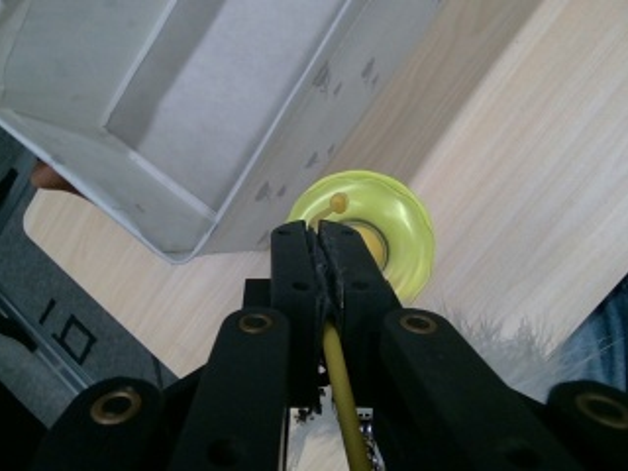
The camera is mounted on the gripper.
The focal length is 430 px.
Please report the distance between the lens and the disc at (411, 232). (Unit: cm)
17.4 cm
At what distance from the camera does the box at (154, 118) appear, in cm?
50.4 cm
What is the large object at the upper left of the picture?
An open white box
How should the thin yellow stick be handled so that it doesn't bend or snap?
Grip it gently, without bending it
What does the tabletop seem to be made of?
It seems to be made of light-coloured wood or a wood-look laminate.
